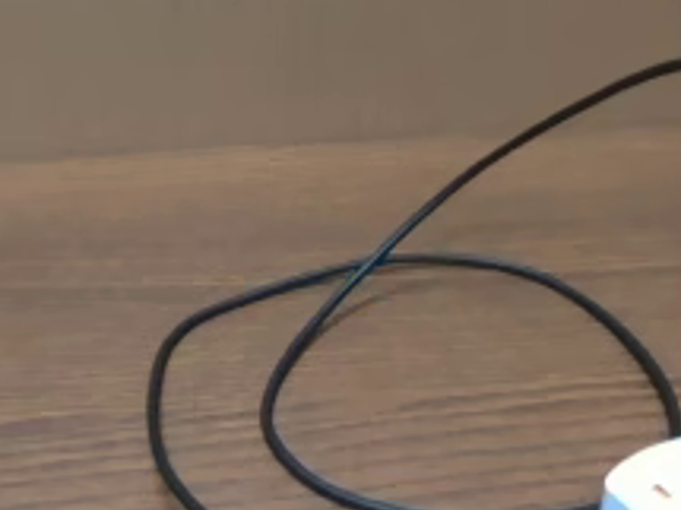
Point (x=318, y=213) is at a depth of 563 millimeters.
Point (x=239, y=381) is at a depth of 433 millimeters.
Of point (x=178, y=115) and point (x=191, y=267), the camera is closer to point (x=191, y=267).
